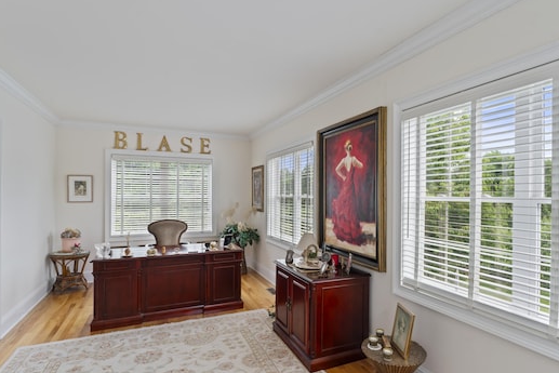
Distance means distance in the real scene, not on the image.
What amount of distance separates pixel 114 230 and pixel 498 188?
570 cm

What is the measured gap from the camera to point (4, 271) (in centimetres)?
364

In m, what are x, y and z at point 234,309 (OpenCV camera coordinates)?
(-0.57, 1.59, 4.20)

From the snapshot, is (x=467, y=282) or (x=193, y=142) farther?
(x=193, y=142)

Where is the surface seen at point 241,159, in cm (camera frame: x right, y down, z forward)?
(-73, -54, 654)

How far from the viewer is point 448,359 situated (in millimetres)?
2126

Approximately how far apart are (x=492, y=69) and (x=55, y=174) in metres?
5.98

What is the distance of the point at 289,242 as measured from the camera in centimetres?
478

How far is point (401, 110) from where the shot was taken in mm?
2607

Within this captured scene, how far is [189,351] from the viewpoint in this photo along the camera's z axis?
3090 millimetres

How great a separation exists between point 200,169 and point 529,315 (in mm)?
5501

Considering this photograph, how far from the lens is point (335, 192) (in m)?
3.45

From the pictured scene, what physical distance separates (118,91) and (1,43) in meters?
1.21

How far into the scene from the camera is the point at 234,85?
3.65m

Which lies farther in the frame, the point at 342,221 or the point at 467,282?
the point at 342,221

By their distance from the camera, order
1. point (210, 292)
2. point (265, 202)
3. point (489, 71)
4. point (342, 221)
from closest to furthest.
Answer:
1. point (489, 71)
2. point (342, 221)
3. point (210, 292)
4. point (265, 202)

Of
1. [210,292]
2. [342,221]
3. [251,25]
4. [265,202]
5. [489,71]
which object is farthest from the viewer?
[265,202]

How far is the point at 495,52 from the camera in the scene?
1.86 m

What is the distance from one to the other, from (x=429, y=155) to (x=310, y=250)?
1.45 metres

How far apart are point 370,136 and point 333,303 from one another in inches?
59.4

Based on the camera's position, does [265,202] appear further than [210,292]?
Yes

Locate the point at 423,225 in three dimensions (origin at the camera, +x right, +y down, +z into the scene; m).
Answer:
(1.11, 0.30, 2.42)

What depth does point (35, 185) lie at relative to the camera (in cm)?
449
